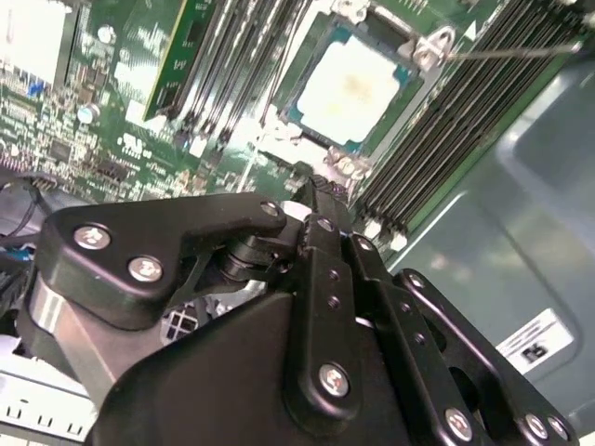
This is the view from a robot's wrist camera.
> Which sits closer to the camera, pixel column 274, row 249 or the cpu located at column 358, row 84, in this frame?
Pixel column 274, row 249 is closer to the camera.
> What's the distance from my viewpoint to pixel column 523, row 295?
Around 158 millimetres.
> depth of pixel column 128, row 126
The depth is 212 millimetres.
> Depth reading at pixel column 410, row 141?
The depth is 212 millimetres.
